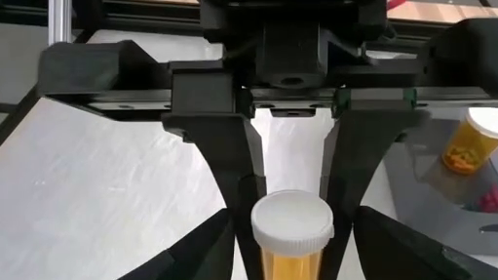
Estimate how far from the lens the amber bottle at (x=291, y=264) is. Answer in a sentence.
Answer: The amber bottle at (x=291, y=264) sits about 10.2 centimetres away.
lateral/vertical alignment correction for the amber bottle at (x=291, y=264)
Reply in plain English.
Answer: 0.4 centimetres to the left and 0.8 centimetres down in the gripper's own frame.
